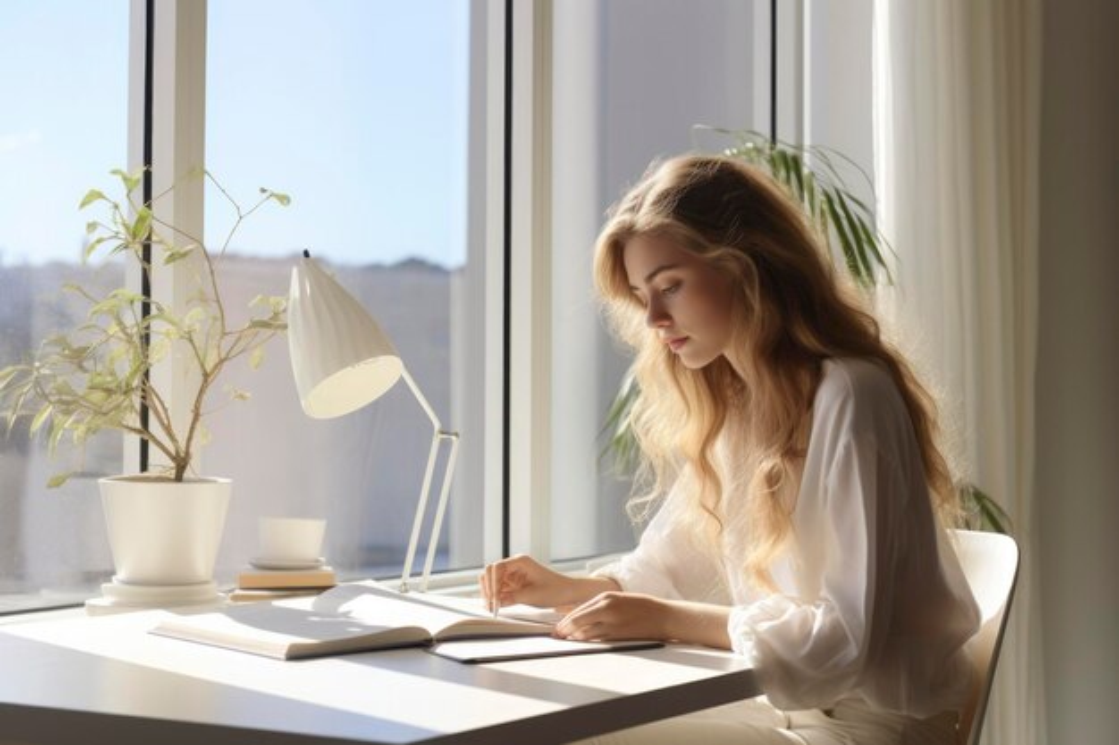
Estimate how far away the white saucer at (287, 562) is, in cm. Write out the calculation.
Endpoints: (249, 563), (325, 563)
Actual size ~ 10.3 cm
Apparent size = 325 - 249 = 76 px
Focal length ~ 1440 px
Distance = focal length * actual size / apparent size = 1440 * 10.3 / 76 = 195.2 cm
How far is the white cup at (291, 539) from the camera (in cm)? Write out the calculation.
Endpoints: (258, 538), (324, 538)
Actual size ~ 9.0 cm
Apparent size = 324 - 258 = 66 px
Distance = focal length * actual size / apparent size = 1440 * 9.0 / 66 = 196.4 cm
